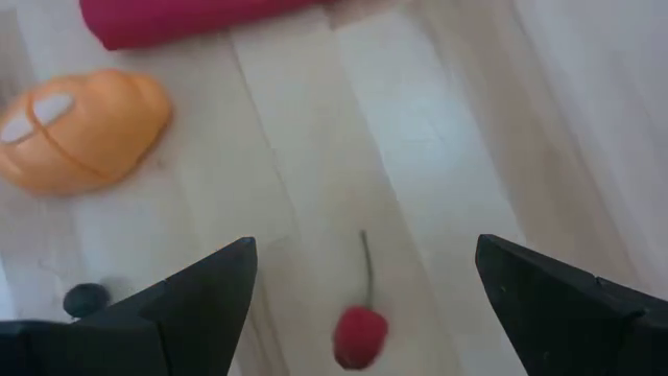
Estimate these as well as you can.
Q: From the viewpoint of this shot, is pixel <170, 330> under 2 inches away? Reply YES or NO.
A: NO
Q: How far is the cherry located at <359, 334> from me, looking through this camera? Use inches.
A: 4.8 inches
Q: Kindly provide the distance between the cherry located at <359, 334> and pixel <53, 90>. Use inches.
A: 5.7 inches
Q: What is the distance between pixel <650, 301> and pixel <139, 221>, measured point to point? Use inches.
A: 6.7 inches
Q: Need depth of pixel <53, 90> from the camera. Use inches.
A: 4.9 inches
